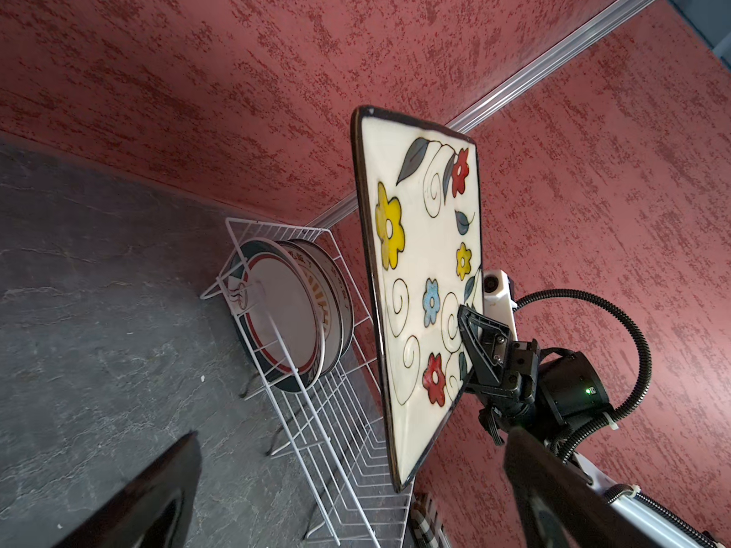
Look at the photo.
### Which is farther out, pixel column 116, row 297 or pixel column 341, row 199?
pixel column 341, row 199

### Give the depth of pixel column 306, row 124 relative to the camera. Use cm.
52.7 cm

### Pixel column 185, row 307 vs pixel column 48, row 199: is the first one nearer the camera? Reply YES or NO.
NO

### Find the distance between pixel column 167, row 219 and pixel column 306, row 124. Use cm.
26.6 cm

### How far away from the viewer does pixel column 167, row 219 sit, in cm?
44.6 cm

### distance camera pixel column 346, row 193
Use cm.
84.6 cm

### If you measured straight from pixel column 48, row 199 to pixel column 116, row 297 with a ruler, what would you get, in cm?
11.7 cm

